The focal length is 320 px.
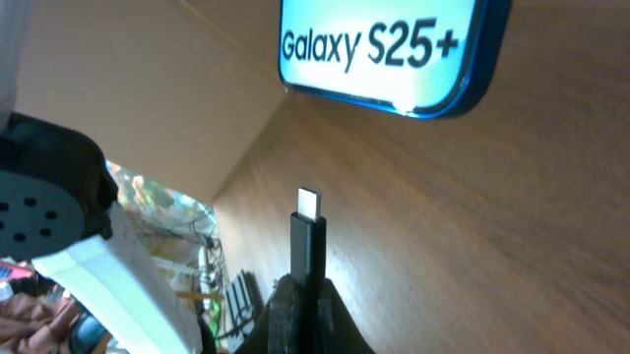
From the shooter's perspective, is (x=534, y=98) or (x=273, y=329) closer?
(x=273, y=329)

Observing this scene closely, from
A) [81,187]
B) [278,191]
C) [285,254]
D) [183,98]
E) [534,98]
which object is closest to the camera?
[81,187]

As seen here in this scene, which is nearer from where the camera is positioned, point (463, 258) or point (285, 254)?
point (463, 258)

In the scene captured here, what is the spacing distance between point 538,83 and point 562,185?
0.13 m

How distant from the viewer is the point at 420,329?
33.4 centimetres

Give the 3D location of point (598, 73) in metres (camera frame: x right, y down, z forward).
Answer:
(0.291, -0.105, 0.322)

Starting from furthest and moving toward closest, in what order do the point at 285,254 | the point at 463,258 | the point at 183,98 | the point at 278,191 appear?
the point at 183,98
the point at 278,191
the point at 285,254
the point at 463,258

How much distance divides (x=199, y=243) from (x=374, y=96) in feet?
8.84

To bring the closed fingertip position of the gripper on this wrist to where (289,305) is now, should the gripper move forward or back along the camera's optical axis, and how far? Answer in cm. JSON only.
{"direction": "back", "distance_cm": 2.2}

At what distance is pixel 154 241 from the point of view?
2419 millimetres

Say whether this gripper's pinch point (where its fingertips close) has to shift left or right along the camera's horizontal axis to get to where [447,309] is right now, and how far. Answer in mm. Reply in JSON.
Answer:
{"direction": "right", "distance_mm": 138}

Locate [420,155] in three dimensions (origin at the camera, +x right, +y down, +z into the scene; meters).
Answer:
(0.149, -0.027, 0.438)

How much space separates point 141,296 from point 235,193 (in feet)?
1.76

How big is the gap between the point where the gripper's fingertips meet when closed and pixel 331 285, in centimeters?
1.3

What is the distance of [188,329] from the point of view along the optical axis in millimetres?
352

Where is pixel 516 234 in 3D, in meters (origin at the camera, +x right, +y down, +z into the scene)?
(0.199, 0.057, 0.309)

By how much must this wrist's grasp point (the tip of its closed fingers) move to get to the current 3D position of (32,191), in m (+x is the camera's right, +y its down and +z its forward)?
(-0.170, -0.025, 0.098)

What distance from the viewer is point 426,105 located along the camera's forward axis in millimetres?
62

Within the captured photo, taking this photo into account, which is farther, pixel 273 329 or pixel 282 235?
pixel 282 235

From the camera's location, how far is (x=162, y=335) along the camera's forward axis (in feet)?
1.01

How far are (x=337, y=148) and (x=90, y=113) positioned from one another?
556 mm

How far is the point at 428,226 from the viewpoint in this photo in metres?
0.38

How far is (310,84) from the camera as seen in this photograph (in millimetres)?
95

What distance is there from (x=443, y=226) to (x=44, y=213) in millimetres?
364

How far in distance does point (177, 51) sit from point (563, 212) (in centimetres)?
73.6

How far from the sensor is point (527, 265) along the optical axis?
11.49 inches

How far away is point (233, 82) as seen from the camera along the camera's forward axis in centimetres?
77.8
